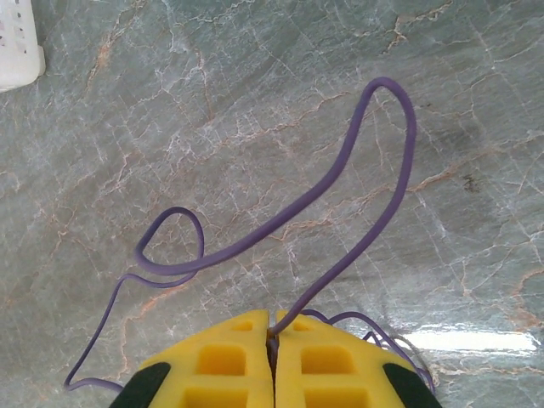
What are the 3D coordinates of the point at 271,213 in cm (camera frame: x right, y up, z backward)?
(-0.2, -0.7, -18.7)

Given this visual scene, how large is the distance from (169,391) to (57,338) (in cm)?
31.8

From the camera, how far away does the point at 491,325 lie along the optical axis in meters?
0.15

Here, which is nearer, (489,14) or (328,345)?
(328,345)

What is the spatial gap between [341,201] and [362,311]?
5.8 cm

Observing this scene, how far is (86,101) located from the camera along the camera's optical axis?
0.24 m

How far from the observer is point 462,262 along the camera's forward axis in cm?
14.8

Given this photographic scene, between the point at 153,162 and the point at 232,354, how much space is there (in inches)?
6.89

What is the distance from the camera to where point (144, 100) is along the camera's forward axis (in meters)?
0.22

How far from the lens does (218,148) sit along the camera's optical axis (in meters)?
0.20

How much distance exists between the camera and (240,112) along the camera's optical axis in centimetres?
18.7

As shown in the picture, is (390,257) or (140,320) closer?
(390,257)

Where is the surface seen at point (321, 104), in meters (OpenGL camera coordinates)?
(0.023, 0.049, -0.166)

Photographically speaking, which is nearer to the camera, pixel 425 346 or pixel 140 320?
pixel 425 346

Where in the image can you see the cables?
(330, 176)

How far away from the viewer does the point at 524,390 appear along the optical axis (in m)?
0.14

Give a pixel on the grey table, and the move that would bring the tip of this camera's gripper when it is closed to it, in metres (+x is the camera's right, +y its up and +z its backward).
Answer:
(476,85), offset (0.083, 0.083, -0.044)

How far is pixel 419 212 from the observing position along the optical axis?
0.15 meters

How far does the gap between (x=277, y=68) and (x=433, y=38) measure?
74mm
